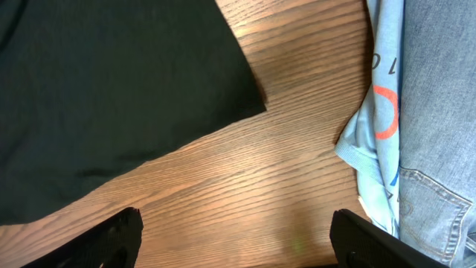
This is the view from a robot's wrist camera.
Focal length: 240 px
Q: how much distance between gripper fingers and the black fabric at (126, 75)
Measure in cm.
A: 23.3 centimetres
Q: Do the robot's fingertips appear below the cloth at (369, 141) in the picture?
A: yes
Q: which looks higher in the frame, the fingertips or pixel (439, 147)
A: pixel (439, 147)
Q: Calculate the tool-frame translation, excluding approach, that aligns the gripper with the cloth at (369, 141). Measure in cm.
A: right: 13.9 centimetres, then down: 4.1 centimetres
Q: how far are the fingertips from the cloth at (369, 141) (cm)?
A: 21.3 centimetres
